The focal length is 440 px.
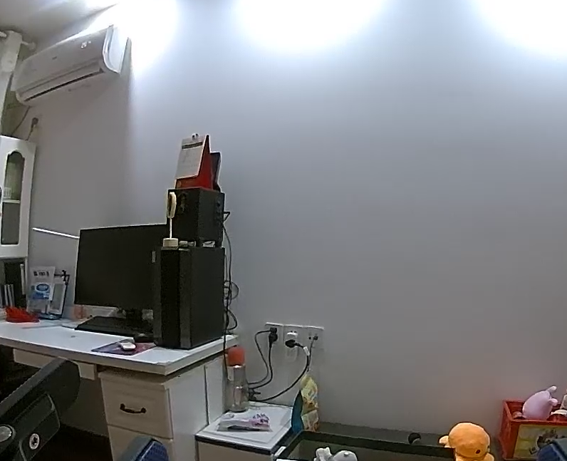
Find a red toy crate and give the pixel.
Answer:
[552,429]

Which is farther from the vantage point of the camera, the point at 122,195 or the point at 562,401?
the point at 122,195

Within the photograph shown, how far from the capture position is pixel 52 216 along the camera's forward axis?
225.2 cm

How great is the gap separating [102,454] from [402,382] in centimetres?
164.1

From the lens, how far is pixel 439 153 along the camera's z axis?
5.143 ft

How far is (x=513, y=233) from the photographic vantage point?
145.3 centimetres

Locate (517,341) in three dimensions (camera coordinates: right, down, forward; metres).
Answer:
(0.857, 0.387, 1.412)

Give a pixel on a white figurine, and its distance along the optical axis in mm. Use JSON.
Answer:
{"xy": [335, 458], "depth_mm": 626}

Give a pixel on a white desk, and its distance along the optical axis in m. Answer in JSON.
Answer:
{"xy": [122, 363], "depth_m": 1.332}

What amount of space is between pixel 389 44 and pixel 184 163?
0.94m

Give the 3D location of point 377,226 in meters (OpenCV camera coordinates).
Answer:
(0.350, -0.017, 1.623)

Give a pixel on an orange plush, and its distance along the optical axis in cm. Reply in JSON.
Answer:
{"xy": [469, 442], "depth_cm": 117.9}

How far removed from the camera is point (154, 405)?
128.9cm

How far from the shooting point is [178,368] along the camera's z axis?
135.2cm

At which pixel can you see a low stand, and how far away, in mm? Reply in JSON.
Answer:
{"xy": [245, 435], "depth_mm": 1402}

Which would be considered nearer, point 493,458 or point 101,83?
point 493,458

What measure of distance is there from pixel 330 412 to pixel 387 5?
1727 millimetres

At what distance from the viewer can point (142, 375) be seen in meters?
1.31

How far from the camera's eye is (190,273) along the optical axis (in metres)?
1.53

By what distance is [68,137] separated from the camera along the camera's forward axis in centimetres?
225.3

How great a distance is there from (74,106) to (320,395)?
203.7cm

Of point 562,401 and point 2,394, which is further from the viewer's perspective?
point 2,394
